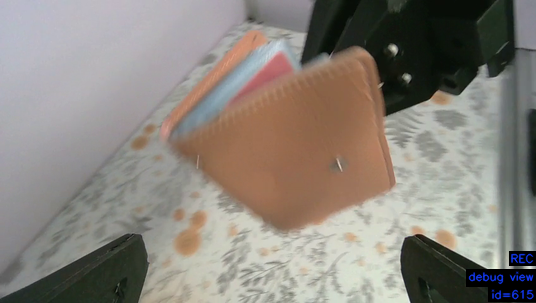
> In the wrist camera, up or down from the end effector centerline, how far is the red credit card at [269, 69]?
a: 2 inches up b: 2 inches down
a
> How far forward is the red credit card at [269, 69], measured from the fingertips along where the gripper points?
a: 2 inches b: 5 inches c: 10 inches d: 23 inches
a
